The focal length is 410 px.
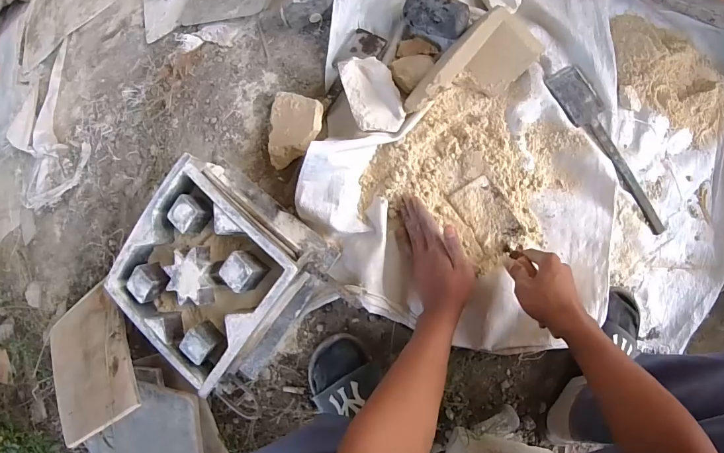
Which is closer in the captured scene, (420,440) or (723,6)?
(420,440)

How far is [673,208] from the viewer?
22.12 inches

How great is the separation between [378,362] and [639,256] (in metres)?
0.468

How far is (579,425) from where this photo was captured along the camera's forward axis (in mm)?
476

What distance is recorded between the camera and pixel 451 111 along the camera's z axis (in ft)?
2.017

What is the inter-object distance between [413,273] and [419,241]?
0.052 metres

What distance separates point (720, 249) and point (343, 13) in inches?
31.02

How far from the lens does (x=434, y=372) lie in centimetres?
43.8

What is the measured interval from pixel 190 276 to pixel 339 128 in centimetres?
31.4

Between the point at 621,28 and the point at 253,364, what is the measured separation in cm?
85.9

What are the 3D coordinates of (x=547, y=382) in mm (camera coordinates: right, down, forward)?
(296, 255, 580)

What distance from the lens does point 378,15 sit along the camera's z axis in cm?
62.9

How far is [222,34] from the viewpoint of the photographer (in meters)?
0.653

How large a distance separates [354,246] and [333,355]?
167 millimetres

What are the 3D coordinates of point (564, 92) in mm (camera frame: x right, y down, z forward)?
(320, -229, 584)

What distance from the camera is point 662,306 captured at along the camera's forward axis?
55.1 centimetres

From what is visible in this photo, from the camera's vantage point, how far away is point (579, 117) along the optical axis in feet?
1.905

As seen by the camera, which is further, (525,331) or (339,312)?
(339,312)

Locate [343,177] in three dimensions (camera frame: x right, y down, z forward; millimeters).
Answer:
(-27, -68, 571)

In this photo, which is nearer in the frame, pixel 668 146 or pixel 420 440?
pixel 420 440

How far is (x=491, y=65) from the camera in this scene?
0.562m
